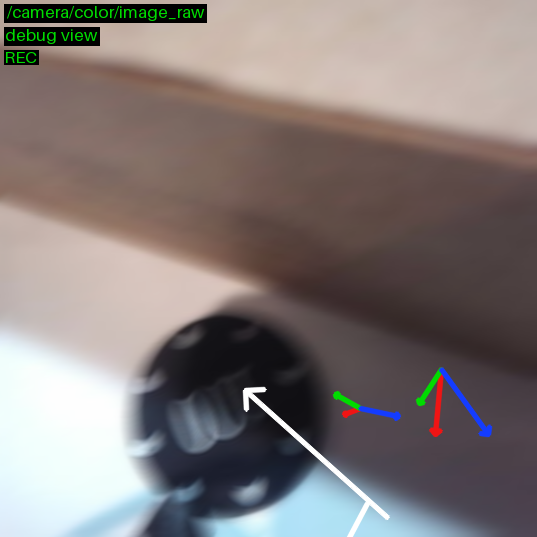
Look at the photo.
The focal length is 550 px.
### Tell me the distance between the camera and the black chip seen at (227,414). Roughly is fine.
4in.

